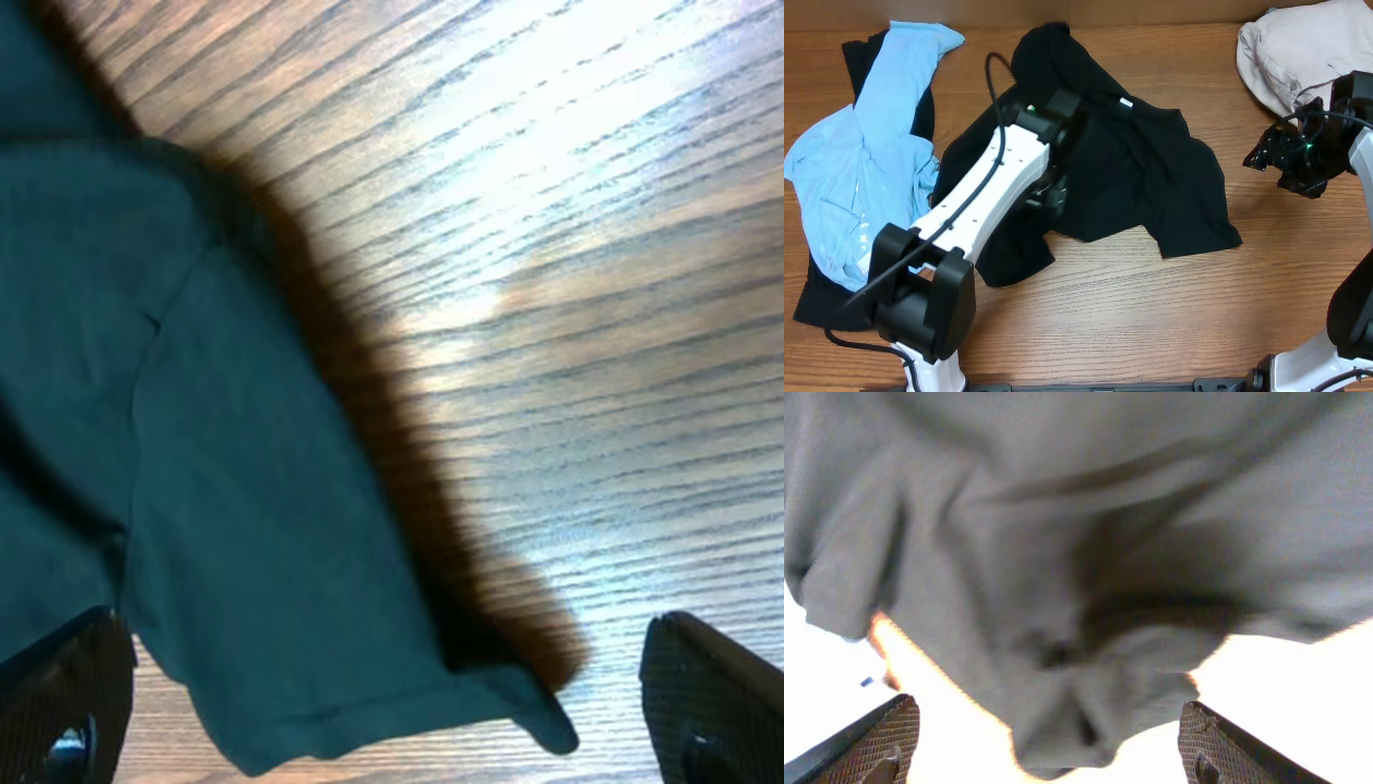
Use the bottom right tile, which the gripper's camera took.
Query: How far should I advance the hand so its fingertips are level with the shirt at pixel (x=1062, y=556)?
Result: I'd say 11 centimeters.
